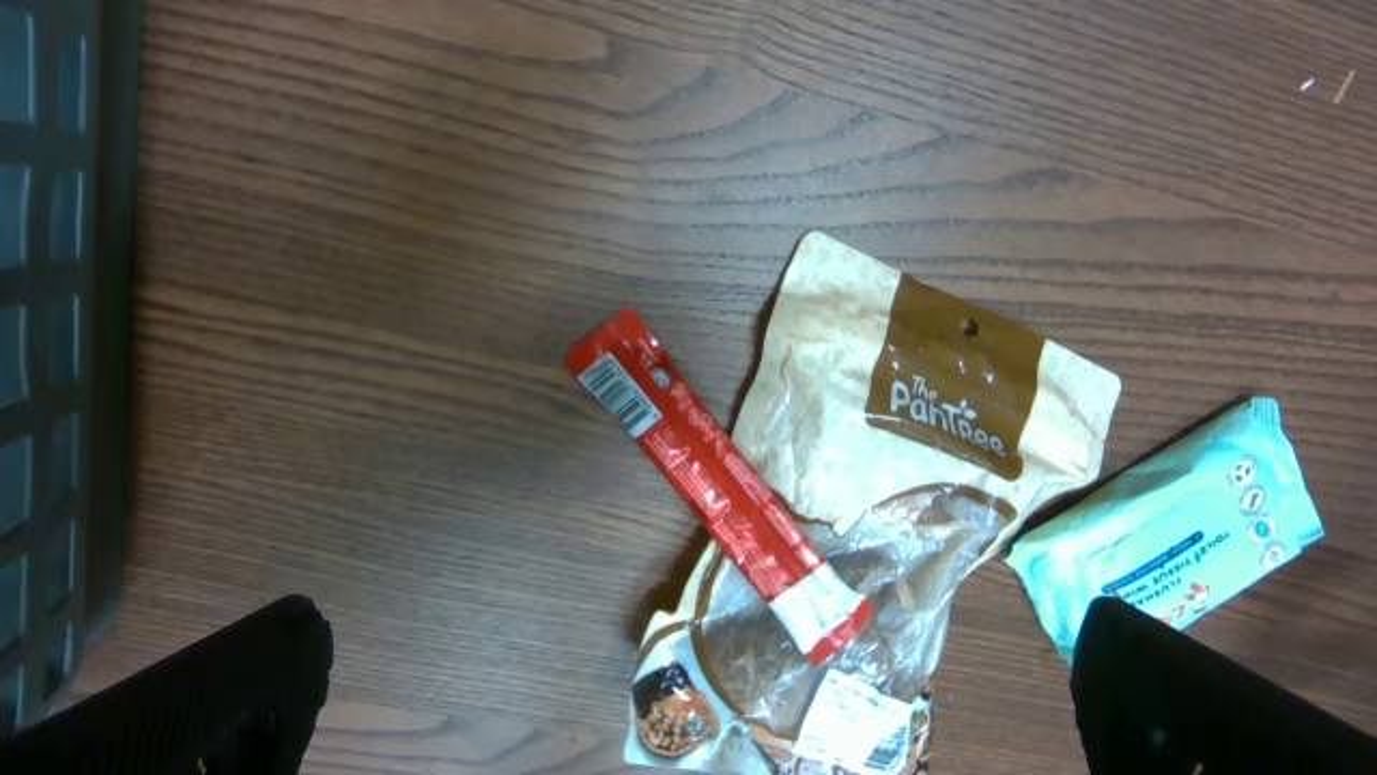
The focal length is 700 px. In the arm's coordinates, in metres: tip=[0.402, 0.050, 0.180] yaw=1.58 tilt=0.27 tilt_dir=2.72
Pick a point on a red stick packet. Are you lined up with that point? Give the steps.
Red stick packet: pixel (618, 362)
Going straight down, the gripper lands at: (636, 381)
Gap right in the picture ≈ -0.006 m
Gap up in the picture ≈ 0.007 m
Picture right, in the arm's axes = (cos(yaw), sin(yaw)) = (cos(1.58), sin(1.58)) = (-0.009, 1.000)
Picture up, in the arm's axes = (-sin(yaw), cos(yaw)) = (-1.000, -0.009)
Move = gap right × picture right + gap up × picture up = -0.006 × (-0.009, 1.000) + 0.007 × (-1.000, -0.009) = (-0.007, -0.006) m
Target = tip + move = (0.402, 0.050) + (-0.007, -0.006) = (0.395, 0.044) m
Distance to move = √((-0.007)² + (-0.006)²) = 0.009 m
Lined up (within 0.02 m)? 0.009 < 0.02, so yes
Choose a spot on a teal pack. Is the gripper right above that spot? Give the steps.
Teal pack: pixel (1201, 517)
Going straight down, the gripper lands at: (636, 381)
Gap right in the picture ≈ 0.239 m
Gap up in the picture ≈ -0.060 m
Picture right, in the arm's axes = (cos(yaw), sin(yaw)) = (cos(1.58), sin(1.58)) = (-0.009, 1.000)
Picture up, in the arm's axes = (-sin(yaw), cos(yaw)) = (-1.000, -0.009)
Move = gap right × picture right + gap up × picture up = 0.239 × (-0.009, 1.000) + (-0.060) × (-1.000, -0.009) = (0.058, 0.240) m
Target = tip + move = (0.402, 0.050) + (0.058, 0.240) = (0.460, 0.290) m
Distance to move = √(0.058² + 0.240²) = 0.247 m
Lined up (within 0.02 m)? 0.247 ≥ 0.02, so no
